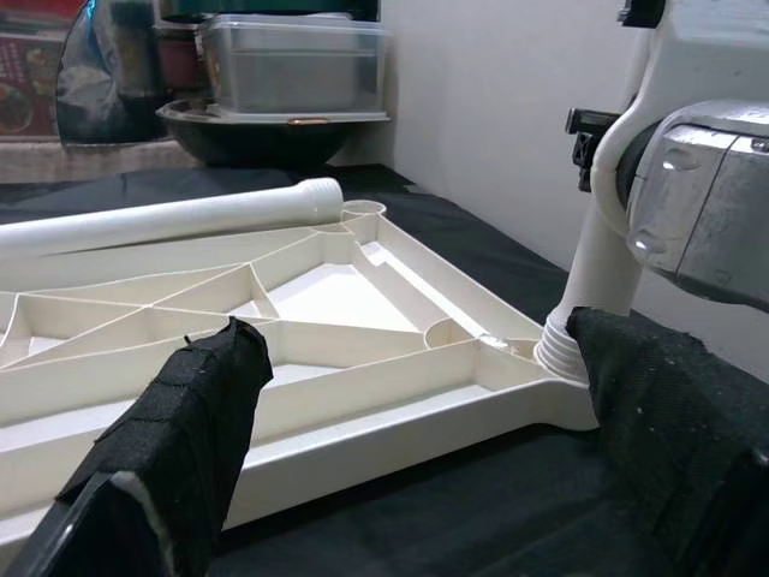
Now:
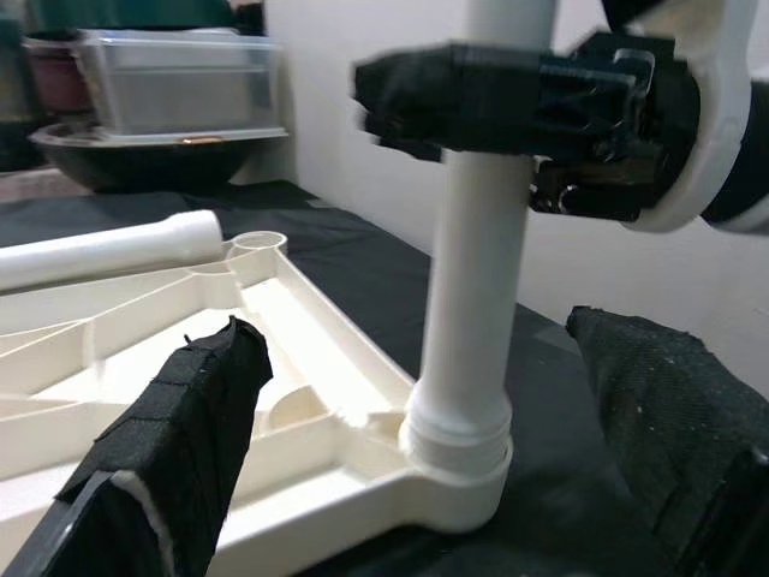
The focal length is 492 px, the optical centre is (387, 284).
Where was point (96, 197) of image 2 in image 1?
[208, 170]
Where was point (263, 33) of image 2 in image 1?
[375, 18]
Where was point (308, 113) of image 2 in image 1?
[411, 99]
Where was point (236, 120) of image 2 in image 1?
[341, 103]
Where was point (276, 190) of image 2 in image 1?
[372, 173]
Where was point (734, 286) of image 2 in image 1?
out of view
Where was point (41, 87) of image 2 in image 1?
[164, 65]
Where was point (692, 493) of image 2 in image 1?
on the gripper
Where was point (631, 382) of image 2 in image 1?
on the gripper
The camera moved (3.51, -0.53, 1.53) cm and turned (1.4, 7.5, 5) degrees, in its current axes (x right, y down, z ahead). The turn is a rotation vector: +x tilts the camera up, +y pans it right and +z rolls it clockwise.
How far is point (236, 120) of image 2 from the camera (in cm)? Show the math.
Same point in image 1: (341, 103)
Lens distortion: small
With the camera's turn undone = (341, 103) rotated by (-1.4, -7.5, -5) degrees = (260, 120)
Shift in x = 260 − 236 = 24 px
Pixels from centre = 260 − 387 = -127 px
Depth = (focal length × move right − pixels from centre × move ahead) / shift = (492 × 3.51 − (-127) × 1.53) / 24 = (1726.92 − (-194.31)) / 24 = 1921.23 / 24 = 80.1 cm
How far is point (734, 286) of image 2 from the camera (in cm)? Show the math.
Same point in image 1: out of view, so can't triangulate
Depth ≈ 34.1 cm
